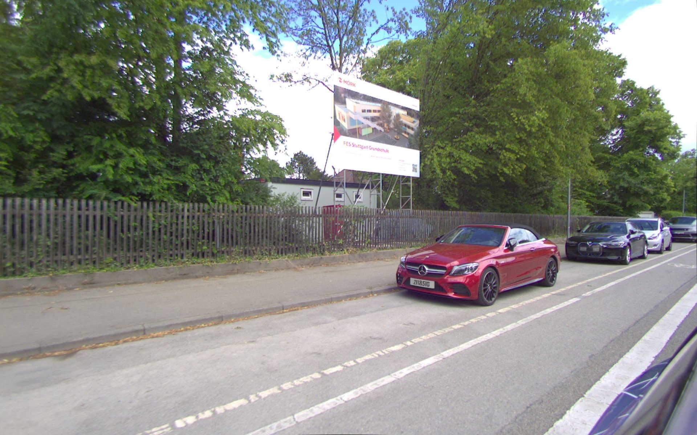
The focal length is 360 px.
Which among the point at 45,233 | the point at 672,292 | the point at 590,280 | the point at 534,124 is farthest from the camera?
the point at 534,124

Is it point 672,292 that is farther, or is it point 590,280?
point 590,280

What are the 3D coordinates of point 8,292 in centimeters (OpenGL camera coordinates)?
(-522, -119, -562)

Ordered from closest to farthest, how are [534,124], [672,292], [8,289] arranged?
[8,289], [672,292], [534,124]

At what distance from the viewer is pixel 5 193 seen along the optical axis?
613cm

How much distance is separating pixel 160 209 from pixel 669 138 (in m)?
39.7

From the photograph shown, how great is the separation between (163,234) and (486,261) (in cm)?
611

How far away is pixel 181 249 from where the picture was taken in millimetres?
7404

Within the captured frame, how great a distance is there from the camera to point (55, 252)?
6104mm

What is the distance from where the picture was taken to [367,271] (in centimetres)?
879

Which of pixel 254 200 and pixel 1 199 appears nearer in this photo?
pixel 1 199

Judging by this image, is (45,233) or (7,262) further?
(45,233)

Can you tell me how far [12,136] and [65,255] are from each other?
218 centimetres

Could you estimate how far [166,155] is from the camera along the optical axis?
301 inches

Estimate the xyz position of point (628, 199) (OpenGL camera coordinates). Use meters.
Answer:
(25.21, 1.19, -31.86)

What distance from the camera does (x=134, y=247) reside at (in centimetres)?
702

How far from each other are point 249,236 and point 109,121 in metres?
4.28

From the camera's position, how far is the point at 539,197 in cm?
2043

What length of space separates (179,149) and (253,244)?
2.58 meters

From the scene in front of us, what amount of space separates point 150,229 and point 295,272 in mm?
3159

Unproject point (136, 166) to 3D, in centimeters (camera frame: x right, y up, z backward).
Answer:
(-398, 86, -691)

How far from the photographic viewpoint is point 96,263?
6.50 metres

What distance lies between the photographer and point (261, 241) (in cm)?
853
